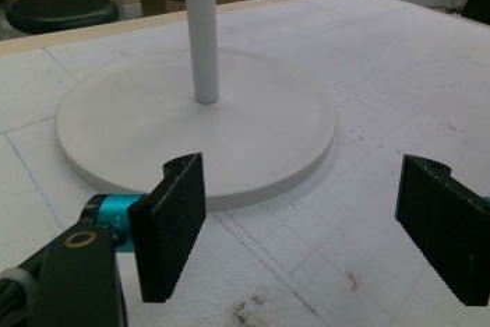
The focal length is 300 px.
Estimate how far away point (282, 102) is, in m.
0.253
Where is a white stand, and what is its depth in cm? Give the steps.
Pixel: (133, 122)
Edge pixels: (57, 130), (332, 130)
Apparent size = 332 - 57 = 275 px
Actual size ≈ 19.0 cm
Distance from the camera = focal length * actual size / apparent size = 300 * 19.0 / 275 = 20.7 cm
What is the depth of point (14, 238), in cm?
15.0
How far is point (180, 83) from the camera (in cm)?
25.9
